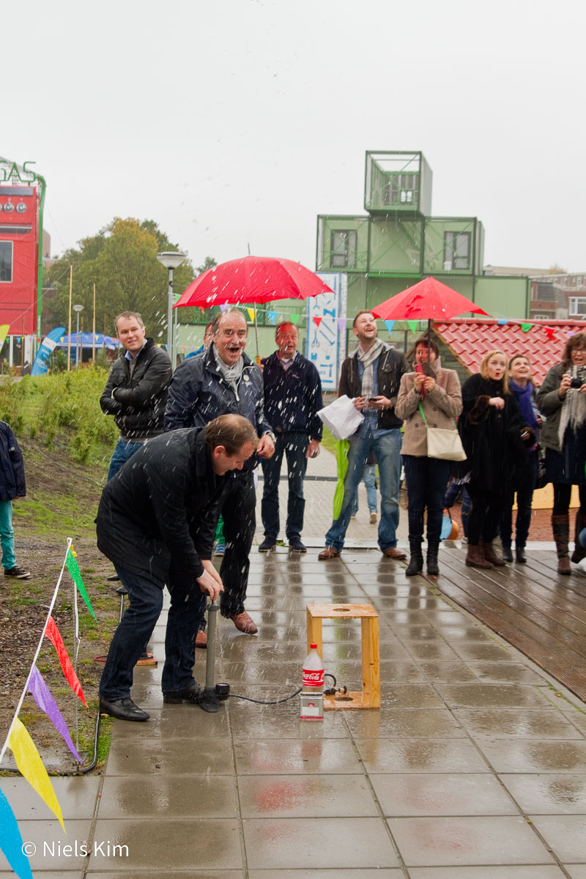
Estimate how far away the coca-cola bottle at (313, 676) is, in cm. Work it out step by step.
Endpoints: (313, 643), (311, 719)
Real size: about 38.6 cm
Apparent size = sqrt((313 - 311)^2 + (719 - 643)^2) = 76 px
Focal length: about 970 px
Distance = focal length * real size / apparent size = 970 * 38.6 / 76 = 492.7 cm
